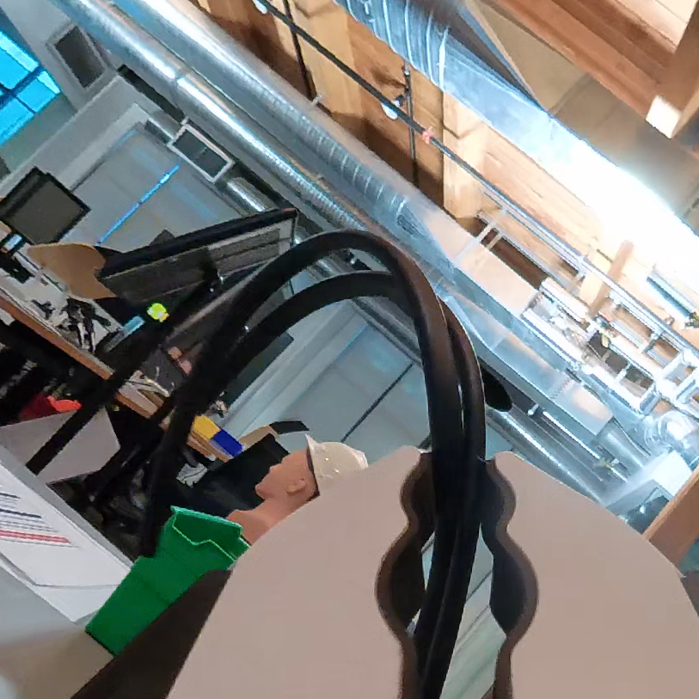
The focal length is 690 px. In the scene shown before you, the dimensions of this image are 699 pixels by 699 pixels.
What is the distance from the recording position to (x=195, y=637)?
0.270ft

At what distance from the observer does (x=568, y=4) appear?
3.684 meters

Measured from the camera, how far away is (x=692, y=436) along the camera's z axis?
155.30 inches

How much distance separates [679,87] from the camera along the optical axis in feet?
9.559
